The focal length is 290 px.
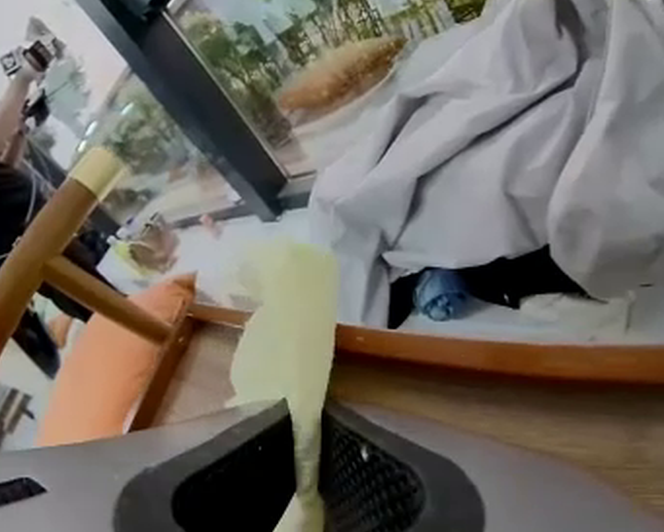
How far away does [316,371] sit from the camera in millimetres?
98

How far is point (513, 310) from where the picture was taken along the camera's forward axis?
346 millimetres

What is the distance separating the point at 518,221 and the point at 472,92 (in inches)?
7.69

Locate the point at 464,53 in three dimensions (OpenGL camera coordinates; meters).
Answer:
(0.197, 0.303, -0.351)

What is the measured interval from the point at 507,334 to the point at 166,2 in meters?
0.889

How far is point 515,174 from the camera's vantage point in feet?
0.820

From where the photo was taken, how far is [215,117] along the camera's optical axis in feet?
2.083

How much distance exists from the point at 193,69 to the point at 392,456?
0.796 meters

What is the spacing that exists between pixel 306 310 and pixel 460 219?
263mm

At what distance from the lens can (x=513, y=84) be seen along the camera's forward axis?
28.7cm

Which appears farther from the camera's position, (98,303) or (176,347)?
(176,347)

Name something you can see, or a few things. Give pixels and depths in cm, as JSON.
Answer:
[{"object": "cloth", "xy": [283, 328], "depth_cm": 9.9}]

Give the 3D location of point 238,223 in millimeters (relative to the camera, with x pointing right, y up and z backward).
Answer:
(-305, 141, -923)

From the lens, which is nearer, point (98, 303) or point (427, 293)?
point (98, 303)

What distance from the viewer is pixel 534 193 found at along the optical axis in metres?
0.238

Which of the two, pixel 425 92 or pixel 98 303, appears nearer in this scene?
pixel 98 303

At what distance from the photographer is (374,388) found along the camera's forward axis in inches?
4.85

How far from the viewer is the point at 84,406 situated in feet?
1.316
